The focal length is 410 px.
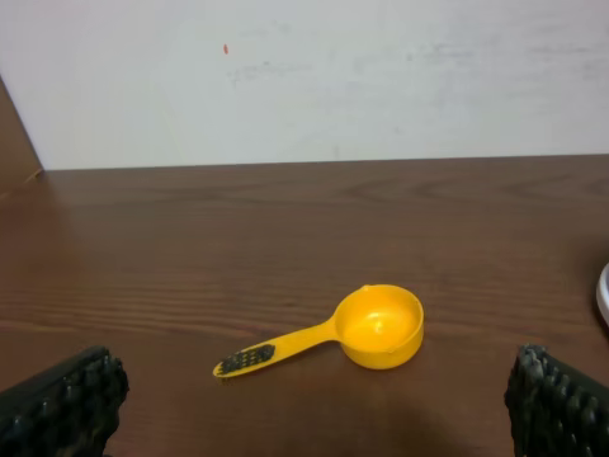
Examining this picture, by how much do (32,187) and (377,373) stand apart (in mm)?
598

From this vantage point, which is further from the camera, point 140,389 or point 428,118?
point 428,118

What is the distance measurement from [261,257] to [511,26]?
413 mm

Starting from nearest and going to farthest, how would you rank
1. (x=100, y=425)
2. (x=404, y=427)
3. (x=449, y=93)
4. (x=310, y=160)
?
(x=100, y=425) < (x=404, y=427) < (x=449, y=93) < (x=310, y=160)

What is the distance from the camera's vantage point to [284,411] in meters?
0.267

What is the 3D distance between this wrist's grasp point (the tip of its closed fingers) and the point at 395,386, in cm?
20.1

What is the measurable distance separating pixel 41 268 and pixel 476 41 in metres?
0.567

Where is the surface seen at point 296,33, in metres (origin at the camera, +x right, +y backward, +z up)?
(-0.010, -0.530, 0.251)

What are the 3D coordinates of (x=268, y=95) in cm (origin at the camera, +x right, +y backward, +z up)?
(-5.0, -57.6, 18.4)

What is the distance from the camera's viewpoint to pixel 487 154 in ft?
1.889

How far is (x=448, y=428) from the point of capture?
0.803 feet

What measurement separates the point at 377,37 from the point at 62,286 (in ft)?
1.503

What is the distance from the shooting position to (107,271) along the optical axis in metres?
0.424

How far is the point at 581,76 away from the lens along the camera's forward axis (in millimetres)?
509

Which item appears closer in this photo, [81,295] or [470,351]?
[470,351]

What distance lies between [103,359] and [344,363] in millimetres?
224

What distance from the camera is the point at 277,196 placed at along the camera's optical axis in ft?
1.738

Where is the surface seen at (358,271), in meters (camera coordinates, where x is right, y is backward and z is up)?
(0.050, -0.383, -0.040)

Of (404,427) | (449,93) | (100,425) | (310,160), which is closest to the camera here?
(100,425)

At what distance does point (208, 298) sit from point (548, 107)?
49.5 centimetres

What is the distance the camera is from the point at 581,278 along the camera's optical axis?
343 millimetres

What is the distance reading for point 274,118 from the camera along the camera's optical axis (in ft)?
1.941

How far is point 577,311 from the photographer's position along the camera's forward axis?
312mm

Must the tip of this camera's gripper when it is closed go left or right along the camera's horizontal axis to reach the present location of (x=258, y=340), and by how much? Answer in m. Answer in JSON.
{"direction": "left", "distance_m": 0.039}

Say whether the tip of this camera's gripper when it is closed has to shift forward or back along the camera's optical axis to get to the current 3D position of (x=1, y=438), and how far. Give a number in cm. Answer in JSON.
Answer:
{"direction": "back", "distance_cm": 3.1}

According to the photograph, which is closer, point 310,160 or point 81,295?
point 81,295

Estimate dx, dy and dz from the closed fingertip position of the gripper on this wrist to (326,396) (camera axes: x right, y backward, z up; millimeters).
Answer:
(12, -178, -78)
